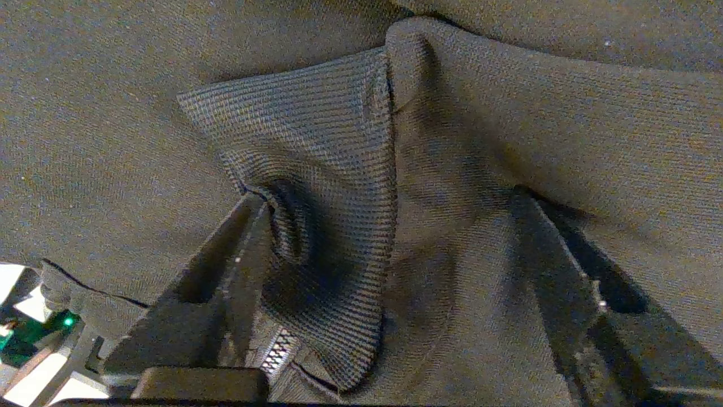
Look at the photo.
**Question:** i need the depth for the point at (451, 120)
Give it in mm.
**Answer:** Looks like 99 mm.

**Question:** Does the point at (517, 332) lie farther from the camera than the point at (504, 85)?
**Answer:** yes

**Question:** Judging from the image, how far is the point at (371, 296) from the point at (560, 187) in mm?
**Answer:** Close to 63 mm.

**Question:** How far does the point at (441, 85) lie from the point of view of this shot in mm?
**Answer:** Its depth is about 94 mm.

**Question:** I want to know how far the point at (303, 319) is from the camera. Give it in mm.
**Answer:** Somewhere near 120 mm.

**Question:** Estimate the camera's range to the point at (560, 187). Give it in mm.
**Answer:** 102 mm, roughly.

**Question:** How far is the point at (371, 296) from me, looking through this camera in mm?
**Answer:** Estimated at 112 mm.

